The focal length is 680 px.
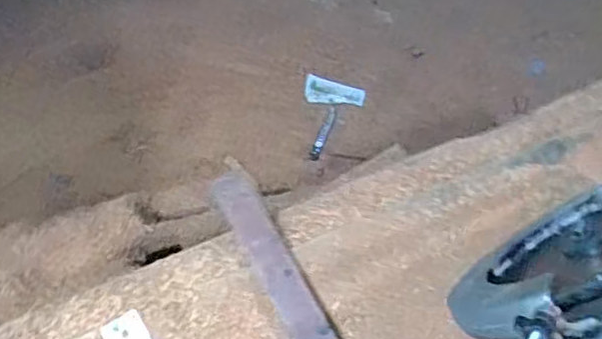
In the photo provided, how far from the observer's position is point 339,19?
180.4 centimetres

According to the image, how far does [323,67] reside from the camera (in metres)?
1.78

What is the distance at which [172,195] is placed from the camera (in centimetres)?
129.9

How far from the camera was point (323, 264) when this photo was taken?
648 mm

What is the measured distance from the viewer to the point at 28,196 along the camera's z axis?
1553 millimetres

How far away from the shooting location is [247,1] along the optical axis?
1804 millimetres

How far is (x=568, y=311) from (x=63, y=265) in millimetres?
817

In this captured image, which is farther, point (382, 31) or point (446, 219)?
point (382, 31)

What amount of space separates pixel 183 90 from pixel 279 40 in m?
0.30

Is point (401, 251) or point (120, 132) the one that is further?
point (120, 132)

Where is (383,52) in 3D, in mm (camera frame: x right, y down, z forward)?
(217, -305, 1775)

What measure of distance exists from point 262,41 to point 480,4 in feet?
1.90

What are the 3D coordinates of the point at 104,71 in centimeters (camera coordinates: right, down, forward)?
(-49.3, -24.5, 169.2)

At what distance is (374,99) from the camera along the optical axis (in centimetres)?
172.9

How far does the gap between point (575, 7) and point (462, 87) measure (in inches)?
15.90

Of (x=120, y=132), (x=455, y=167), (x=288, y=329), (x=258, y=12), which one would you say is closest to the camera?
(x=288, y=329)

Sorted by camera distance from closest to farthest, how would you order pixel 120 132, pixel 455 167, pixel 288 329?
1. pixel 288 329
2. pixel 455 167
3. pixel 120 132

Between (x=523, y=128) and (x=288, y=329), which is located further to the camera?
(x=523, y=128)

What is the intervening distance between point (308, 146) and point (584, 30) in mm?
797

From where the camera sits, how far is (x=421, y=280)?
64.5 cm

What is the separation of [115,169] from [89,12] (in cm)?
46.5

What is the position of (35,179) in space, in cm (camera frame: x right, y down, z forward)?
(-61.9, 2.3, 157.1)

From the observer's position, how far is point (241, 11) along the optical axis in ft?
5.88
